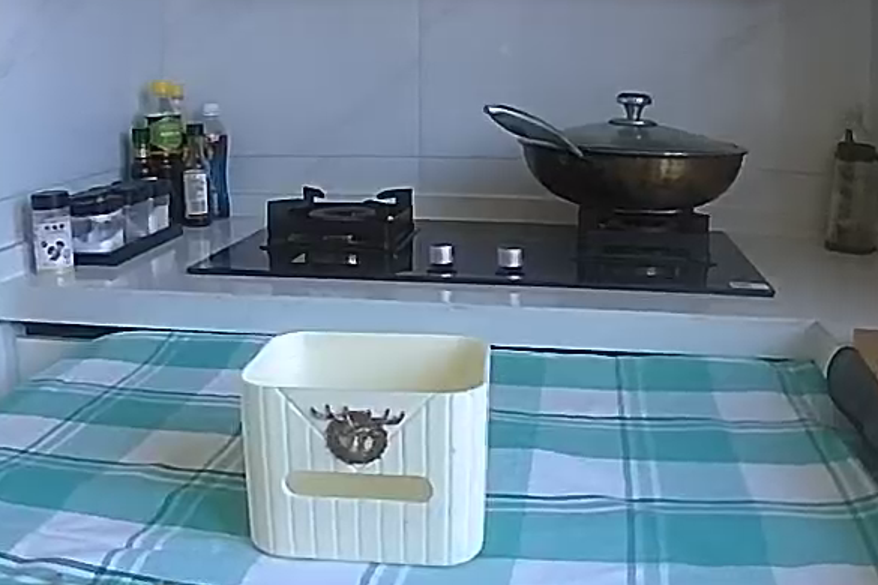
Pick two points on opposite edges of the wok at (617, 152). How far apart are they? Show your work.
Actual size ≈ 29.8 cm
Endpoints: (524, 152), (745, 152)
Size in the image = 745 - 524 = 221 px
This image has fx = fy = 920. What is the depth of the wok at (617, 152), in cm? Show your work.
Distance = focal length * actual size / size in the image = 920 * 29.8 / 221 = 124.1 cm
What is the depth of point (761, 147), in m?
1.464
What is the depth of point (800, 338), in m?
0.967
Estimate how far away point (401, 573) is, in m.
0.592
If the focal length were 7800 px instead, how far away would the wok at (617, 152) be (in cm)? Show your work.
Distance = focal length * actual size / size in the image = 7800 * 29.8 / 221 = 1051.8 cm
